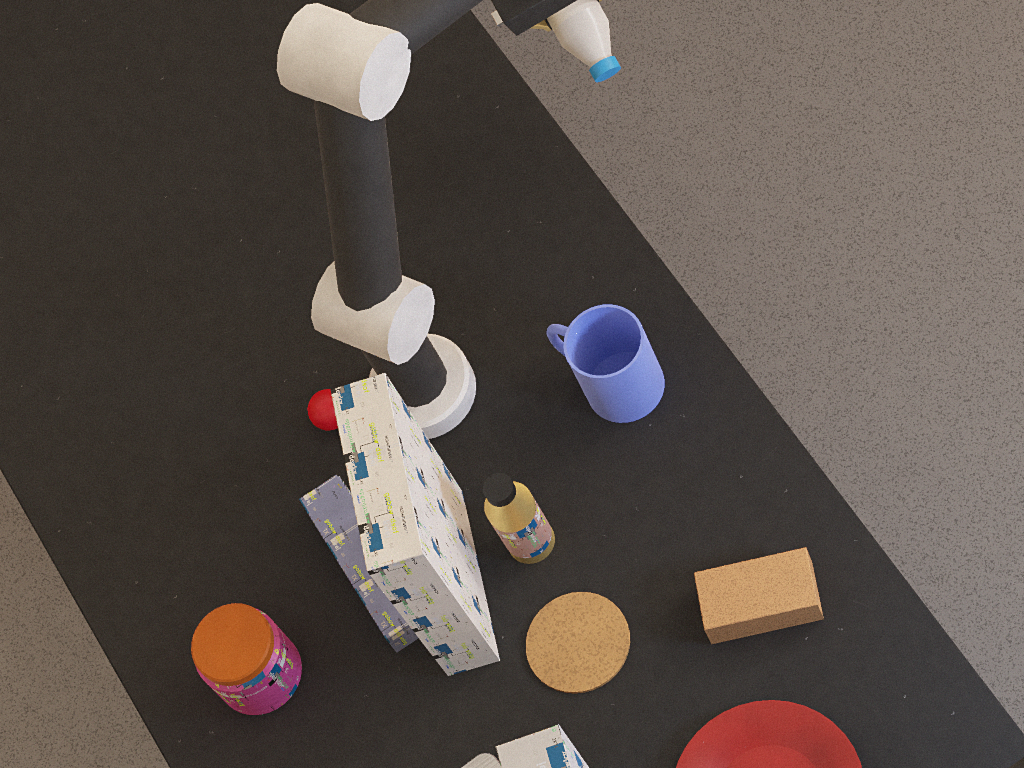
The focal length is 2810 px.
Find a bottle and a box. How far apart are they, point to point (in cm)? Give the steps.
Bottle: pixel (517, 519), depth ≈ 271.6 cm
Box: pixel (758, 595), depth ≈ 268.6 cm
Gap across the image ≈ 24.1 cm
Depth gap = 271.6 - 268.6 = 3.0 cm
Straight-line distance = sqrt(gap across the image^2 + depth gap^2) = sqrt(24.1^2 + 3.0^2) = 24.3 cm
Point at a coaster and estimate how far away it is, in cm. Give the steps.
Location: (577, 642)
Edges: (526, 642), (629, 642)
Size in the image = 629 - 526 = 103 px
True size ≈ 10.3 cm
Distance from the camera = focal length * true size / size in the image = 2810 * 10.3 / 103 = 281.0 cm
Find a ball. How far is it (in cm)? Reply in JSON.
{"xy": [322, 410], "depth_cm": 289.1}
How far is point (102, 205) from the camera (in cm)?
312.0
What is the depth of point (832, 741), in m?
2.632
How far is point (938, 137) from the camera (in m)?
3.851
